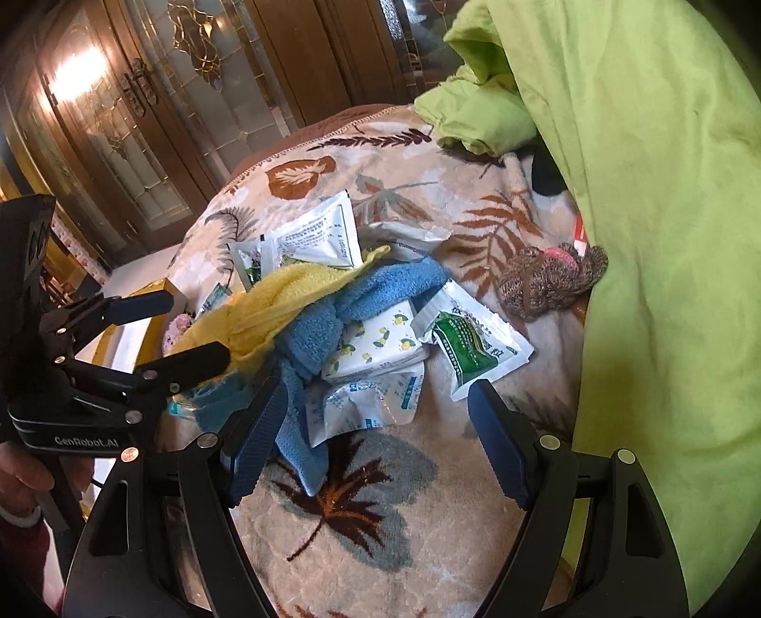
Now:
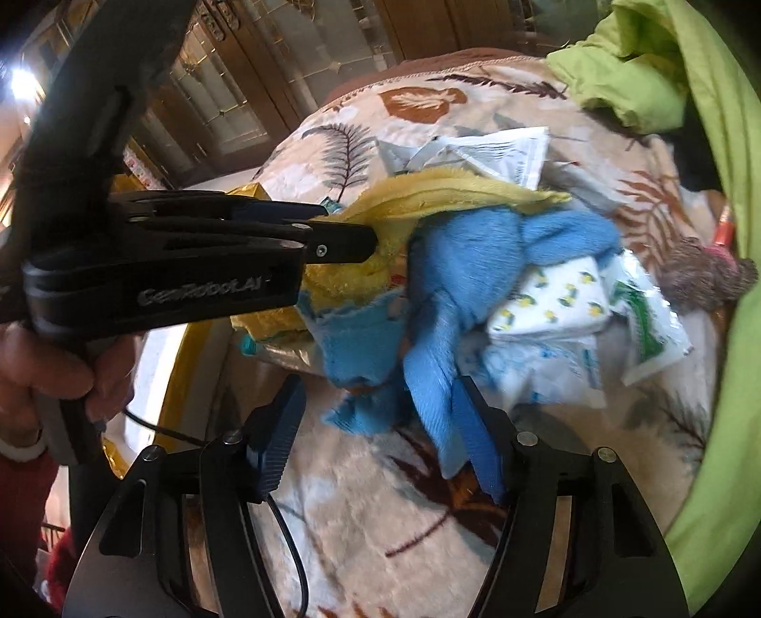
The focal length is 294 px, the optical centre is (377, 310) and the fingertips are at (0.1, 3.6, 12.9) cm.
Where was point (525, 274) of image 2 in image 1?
[349, 328]
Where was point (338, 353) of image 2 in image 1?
[205, 421]
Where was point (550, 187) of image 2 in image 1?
[379, 244]
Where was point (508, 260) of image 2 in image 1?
[327, 328]
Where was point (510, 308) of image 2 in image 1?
[336, 357]
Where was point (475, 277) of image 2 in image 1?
[304, 346]
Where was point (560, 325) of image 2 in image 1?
[375, 363]
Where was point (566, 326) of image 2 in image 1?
[381, 363]
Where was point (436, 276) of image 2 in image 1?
[279, 349]
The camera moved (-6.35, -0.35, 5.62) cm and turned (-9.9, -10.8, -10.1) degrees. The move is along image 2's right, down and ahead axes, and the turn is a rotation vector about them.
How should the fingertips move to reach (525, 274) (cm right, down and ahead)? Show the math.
Same point in image 1: (349, 328)
Lens distortion: too large to triangulate
Depth by eye ≈ 14.9 cm
Right of the camera ≈ 8.3 cm
Down from the camera ≈ -2.1 cm
From the fingertips = (right, down, depth) - fingertips = (8.3, -2.1, 14.9) - (0.1, 3.6, 12.9) = (8.2, -5.7, 2.0) cm
Between the fingers? no
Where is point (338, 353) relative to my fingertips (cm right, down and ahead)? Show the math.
Same point in image 1: (205, 421)
Lens distortion: too large to triangulate
Depth by eye ≈ 13.1 cm
Right of the camera = (x - centre x) · depth / focal length = (338 - 377) · 13.1 / 294 = -1.7 cm
Down from the camera = (y - centre y) · depth / focal length = (353 - 310) · 13.1 / 294 = 1.9 cm
From the fingertips = (right, down, depth) - fingertips = (-1.7, 1.9, 13.1) - (0.1, 3.6, 12.9) = (-1.8, -1.7, 0.2) cm
Between the fingers? maybe
